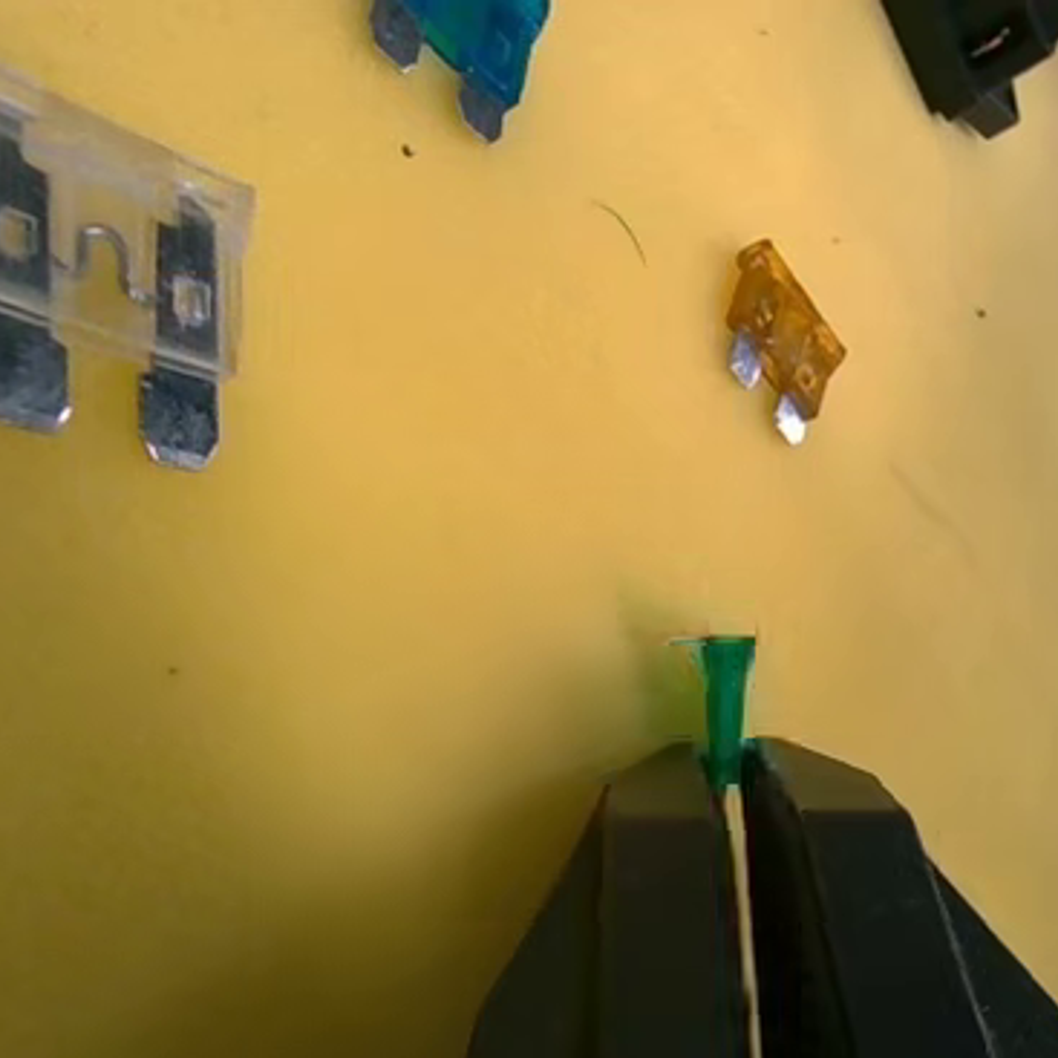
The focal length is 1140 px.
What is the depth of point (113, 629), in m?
0.066
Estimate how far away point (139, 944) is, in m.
0.063
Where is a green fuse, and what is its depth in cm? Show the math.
Location: (727, 655)
Edges: (722, 638), (739, 776)
Apparent span = √((739 − 722)² + (776 − 638)²) = 139 px
Physical span ≈ 1.2 cm
Distance from the camera = focal length × physical span ÷ apparent span = 1140 × 1.2 ÷ 139 = 9.8 cm
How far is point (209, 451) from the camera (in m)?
0.073
